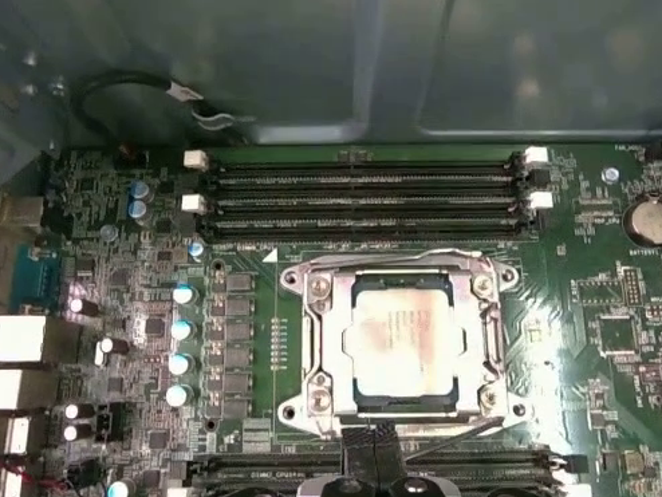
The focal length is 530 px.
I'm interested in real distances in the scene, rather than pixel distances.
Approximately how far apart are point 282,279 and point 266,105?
0.074 meters

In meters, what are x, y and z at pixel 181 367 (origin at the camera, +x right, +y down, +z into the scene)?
(-0.060, 0.048, 0.215)

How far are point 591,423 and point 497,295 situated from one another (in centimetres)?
6.4

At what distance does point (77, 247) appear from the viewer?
9.31 inches

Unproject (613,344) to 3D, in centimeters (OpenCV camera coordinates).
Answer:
(12.0, 4.1, 22.3)

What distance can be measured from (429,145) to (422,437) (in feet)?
0.420

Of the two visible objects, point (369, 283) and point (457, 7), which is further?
point (369, 283)

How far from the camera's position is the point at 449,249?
0.748 feet

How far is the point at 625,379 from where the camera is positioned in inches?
8.64

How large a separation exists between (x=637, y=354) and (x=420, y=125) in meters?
0.135

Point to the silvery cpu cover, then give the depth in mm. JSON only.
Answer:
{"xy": [318, 336], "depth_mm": 221}

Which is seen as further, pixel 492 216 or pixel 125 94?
pixel 492 216

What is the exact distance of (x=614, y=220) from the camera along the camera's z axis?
236 mm

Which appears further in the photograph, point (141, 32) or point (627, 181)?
point (627, 181)

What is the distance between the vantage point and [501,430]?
0.704ft

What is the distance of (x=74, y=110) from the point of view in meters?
0.198

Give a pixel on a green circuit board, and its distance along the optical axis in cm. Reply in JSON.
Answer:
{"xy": [625, 318], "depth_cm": 22.6}

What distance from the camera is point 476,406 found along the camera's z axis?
0.691 feet

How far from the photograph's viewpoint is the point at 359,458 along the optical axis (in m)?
0.135
